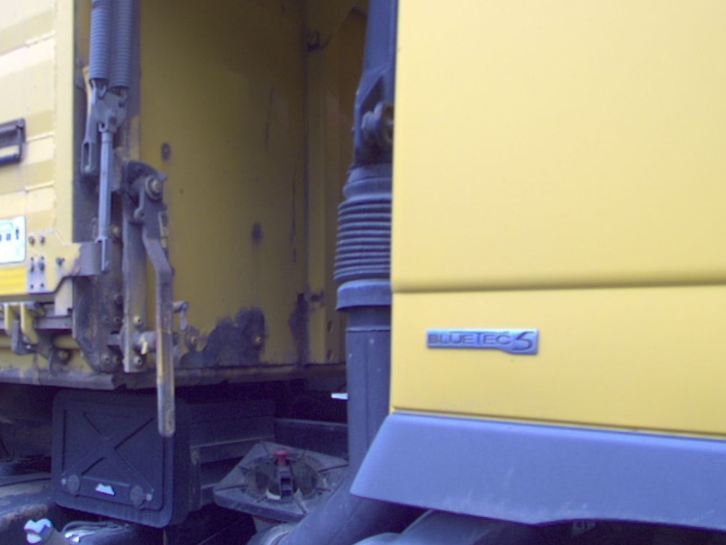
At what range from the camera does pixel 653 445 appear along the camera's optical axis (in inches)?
127

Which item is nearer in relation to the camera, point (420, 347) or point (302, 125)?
point (302, 125)

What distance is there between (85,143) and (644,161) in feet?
3.25

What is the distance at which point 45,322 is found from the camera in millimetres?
1575

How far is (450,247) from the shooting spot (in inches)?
116

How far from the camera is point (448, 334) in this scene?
2871mm

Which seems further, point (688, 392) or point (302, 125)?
point (688, 392)

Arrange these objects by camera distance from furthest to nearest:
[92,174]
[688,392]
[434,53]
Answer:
[688,392], [92,174], [434,53]

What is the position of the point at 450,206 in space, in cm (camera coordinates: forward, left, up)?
(294, -29, 22)

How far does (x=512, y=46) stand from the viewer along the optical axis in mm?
1405

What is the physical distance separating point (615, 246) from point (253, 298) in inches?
38.6

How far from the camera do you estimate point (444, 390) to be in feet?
9.30

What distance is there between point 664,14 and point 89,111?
96cm

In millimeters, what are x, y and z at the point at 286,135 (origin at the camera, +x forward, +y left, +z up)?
(2186, 209, 359)

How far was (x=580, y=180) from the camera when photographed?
133 centimetres

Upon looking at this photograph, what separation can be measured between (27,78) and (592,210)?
3.49ft

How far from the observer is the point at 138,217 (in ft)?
5.18

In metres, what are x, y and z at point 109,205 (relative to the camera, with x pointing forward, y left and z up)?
(1.56, 0.51, 0.13)

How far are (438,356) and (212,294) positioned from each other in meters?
1.45

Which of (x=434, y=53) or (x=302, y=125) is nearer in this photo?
(x=434, y=53)

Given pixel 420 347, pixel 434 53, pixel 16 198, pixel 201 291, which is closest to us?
pixel 434 53

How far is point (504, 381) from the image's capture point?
9.31 feet

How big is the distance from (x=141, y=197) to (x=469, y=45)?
0.65 meters
